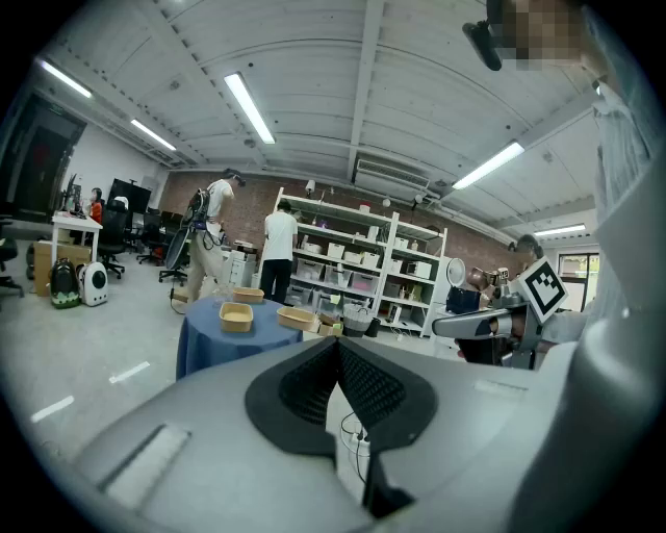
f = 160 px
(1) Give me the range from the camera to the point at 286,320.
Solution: roughly 61 cm
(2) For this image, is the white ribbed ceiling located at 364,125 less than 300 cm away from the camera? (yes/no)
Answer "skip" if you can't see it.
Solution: yes
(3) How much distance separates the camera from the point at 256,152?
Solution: roughly 262 cm
